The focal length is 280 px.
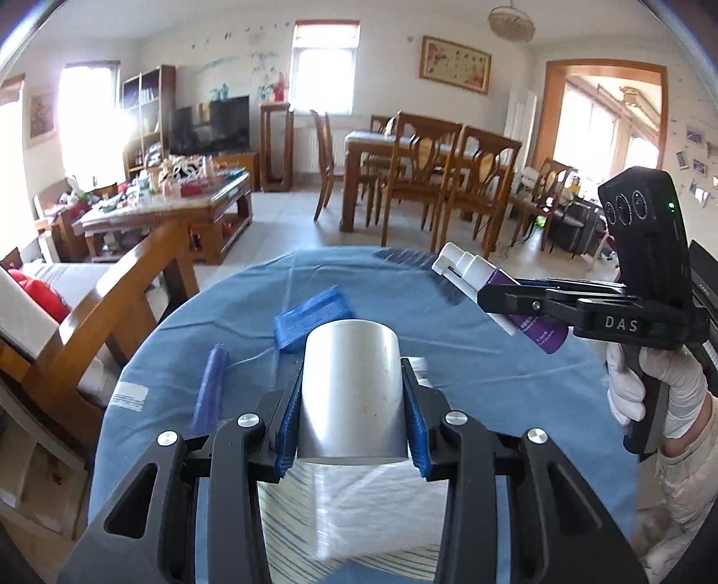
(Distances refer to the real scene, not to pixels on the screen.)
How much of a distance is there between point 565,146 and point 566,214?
1503 mm

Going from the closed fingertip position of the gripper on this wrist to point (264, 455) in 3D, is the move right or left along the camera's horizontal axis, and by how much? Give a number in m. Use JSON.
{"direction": "left", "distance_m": 0.025}

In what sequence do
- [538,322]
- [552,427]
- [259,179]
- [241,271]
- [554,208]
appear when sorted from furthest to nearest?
[259,179]
[554,208]
[241,271]
[552,427]
[538,322]

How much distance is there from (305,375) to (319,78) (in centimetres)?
397.9

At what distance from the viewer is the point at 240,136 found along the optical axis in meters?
2.87

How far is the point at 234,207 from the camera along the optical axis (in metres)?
2.26

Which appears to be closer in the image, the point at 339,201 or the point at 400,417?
the point at 400,417

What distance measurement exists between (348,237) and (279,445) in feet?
7.37

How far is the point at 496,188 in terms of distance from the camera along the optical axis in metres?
1.92

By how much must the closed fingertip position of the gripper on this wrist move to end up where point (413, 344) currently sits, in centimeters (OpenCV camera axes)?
(6.5, 1.3, 16.7)

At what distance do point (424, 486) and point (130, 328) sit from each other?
92.0 cm

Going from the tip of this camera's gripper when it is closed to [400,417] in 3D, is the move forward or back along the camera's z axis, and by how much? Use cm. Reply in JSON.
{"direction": "back", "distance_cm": 4.5}

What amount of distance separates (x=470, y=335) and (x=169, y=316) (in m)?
0.36

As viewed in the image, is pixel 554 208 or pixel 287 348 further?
pixel 554 208

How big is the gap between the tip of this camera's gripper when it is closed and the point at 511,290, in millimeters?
113

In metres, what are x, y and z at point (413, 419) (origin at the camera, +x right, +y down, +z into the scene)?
(0.019, 0.038, 0.082)

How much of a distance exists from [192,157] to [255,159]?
1.17m

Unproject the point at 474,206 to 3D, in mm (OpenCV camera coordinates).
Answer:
(968, -749, 1992)

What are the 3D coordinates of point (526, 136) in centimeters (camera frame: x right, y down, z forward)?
(233.2, -221.1, 273.3)

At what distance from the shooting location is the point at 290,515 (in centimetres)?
14.7

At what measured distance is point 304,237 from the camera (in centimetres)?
219.0

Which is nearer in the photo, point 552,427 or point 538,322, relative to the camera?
point 538,322

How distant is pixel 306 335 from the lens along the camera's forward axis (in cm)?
26.2

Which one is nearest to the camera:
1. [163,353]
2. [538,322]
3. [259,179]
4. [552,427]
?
[538,322]

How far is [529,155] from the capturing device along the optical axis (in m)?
2.97

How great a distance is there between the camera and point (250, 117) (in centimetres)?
282.3

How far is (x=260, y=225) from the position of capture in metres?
2.35
